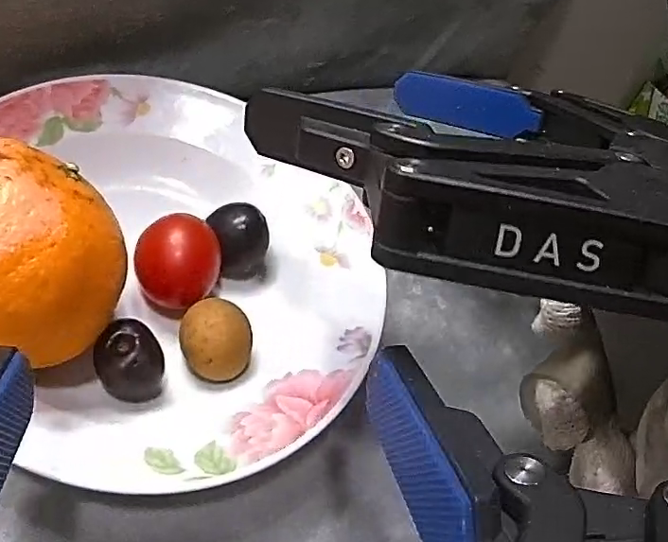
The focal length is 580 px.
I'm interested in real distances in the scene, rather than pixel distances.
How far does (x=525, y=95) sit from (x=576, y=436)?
0.12 metres

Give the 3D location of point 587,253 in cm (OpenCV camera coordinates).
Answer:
(4.6, -0.2, 9.9)

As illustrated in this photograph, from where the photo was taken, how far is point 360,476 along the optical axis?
19.5 centimetres

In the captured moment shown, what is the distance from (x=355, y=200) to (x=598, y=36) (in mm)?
420

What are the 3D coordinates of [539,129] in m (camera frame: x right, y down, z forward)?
(0.073, -0.046, 0.190)

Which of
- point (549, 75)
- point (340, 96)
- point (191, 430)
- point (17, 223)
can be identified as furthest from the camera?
point (549, 75)

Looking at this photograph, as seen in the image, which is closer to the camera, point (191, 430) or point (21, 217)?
point (21, 217)

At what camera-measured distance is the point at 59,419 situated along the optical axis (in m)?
0.15

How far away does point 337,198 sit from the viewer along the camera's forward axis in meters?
0.23

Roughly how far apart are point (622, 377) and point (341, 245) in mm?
117

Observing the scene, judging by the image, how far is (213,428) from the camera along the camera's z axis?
0.550ft

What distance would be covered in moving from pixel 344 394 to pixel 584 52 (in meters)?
0.48

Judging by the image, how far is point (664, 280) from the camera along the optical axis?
9.8cm

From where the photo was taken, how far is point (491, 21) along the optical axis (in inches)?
14.37

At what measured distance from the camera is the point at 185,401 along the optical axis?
0.599ft

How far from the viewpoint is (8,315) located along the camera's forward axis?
13.1cm

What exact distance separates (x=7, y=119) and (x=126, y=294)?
0.09 meters

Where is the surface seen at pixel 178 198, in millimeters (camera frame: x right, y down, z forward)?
(-65, -30, 235)

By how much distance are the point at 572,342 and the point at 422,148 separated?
0.09 meters

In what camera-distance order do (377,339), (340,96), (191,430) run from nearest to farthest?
1. (191,430)
2. (377,339)
3. (340,96)

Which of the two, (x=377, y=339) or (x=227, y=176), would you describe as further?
(x=227, y=176)

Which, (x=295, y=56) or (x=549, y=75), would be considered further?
(x=549, y=75)

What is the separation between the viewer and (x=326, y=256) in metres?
0.22
